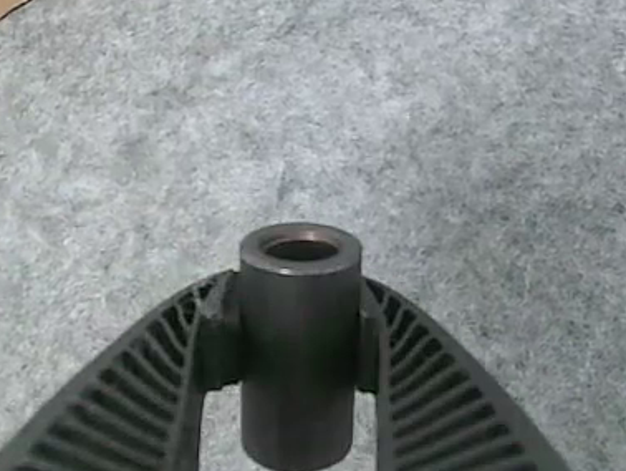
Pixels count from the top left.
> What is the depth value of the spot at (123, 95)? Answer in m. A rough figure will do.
0.29 m
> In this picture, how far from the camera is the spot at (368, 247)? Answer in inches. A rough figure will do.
10 in
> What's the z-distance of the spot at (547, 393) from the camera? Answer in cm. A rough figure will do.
22 cm
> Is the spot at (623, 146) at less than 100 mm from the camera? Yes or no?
no
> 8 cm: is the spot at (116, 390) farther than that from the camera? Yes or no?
yes
